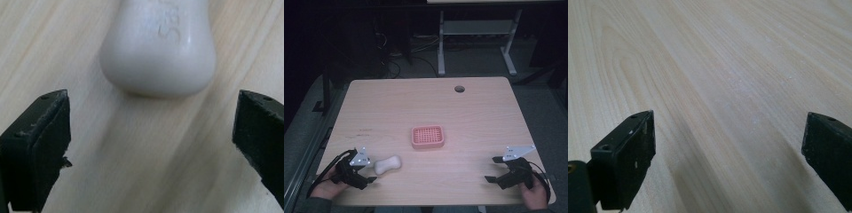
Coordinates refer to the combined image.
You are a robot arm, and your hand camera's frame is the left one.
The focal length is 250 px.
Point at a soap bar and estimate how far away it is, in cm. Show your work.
Location: (161, 26)
Edges: (113, 20), (209, 26)
Size in pixels = √((209 - 113)² + (26 - 20)²) = 96 px
Real size ≈ 4.2 cm
Depth = focal length · real size / size in pixels = 250 · 4.2 / 96 = 10.9 cm
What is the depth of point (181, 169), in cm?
12.1
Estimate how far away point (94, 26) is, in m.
0.141
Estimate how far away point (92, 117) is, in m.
0.131
